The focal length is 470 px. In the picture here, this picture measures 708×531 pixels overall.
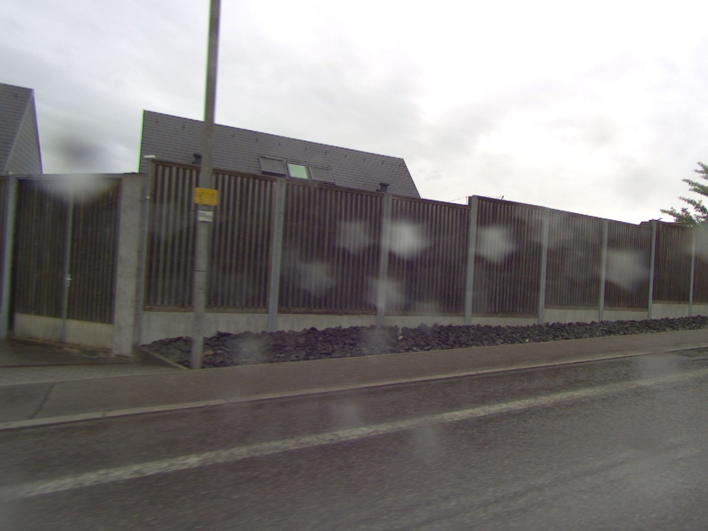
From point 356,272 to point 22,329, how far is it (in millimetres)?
6312

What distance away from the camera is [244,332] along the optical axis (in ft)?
28.8

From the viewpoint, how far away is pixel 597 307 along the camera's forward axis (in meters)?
12.8

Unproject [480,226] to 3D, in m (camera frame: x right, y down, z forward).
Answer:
(3.03, -0.89, 11.07)

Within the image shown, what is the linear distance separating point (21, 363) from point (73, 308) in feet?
4.96

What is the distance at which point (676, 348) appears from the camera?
29.9ft

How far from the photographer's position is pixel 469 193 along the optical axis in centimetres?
1095

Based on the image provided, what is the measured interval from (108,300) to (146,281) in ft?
2.62

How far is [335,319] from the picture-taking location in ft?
31.5

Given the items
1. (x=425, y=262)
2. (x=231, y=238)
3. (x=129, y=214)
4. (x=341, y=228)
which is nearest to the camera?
(x=129, y=214)

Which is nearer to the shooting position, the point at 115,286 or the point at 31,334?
the point at 115,286

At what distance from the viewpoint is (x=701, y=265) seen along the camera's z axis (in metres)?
15.6

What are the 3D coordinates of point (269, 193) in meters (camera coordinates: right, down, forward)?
(-1.58, -1.30, 9.00)

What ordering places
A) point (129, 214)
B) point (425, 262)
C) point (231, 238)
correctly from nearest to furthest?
1. point (129, 214)
2. point (231, 238)
3. point (425, 262)

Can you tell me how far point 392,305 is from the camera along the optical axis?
10202mm

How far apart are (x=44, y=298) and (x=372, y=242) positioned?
6177mm

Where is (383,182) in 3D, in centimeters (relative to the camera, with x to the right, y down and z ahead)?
(185, -485, 2869)

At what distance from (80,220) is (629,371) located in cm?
969

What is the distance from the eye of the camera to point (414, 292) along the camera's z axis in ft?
34.0

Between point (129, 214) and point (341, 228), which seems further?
point (341, 228)

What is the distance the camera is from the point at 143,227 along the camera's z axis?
819 centimetres

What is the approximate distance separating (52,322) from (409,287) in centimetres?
680

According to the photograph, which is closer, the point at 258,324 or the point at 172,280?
the point at 172,280
